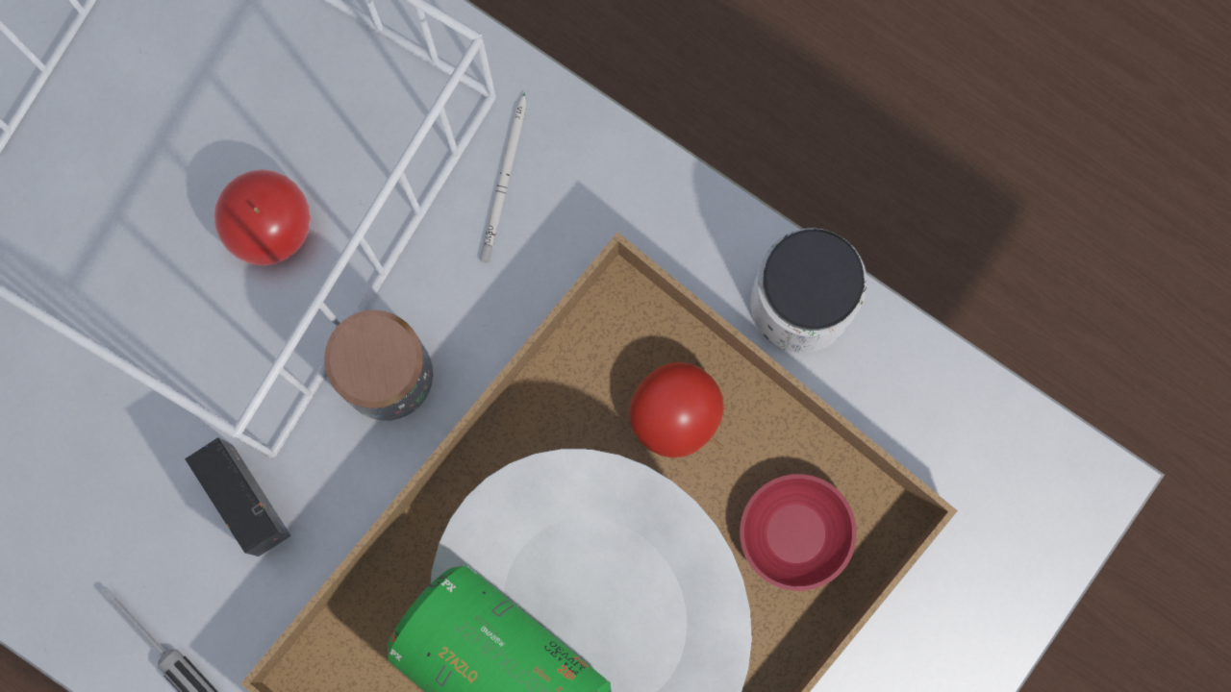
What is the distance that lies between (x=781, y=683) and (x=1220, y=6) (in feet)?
3.307

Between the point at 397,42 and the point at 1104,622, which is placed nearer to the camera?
the point at 397,42

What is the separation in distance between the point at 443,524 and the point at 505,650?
0.162m

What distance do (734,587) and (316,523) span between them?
12.54 inches

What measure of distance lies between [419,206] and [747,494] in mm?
309

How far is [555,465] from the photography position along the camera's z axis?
6.865ft

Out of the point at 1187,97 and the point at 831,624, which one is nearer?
the point at 831,624

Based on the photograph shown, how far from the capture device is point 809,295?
2.059m

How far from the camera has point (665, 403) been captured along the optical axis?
2129 millimetres

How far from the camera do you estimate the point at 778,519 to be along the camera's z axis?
218.2cm

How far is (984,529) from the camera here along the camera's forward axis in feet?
7.180

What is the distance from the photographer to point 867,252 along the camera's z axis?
9.414ft

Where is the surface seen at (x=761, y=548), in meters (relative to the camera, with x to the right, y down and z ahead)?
(0.102, 0.141, 2.175)

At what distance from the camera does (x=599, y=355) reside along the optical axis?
86.53 inches

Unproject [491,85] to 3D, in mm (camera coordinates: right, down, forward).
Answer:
(-86, -182, 2166)

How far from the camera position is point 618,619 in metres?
2.106

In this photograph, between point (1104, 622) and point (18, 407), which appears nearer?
point (18, 407)
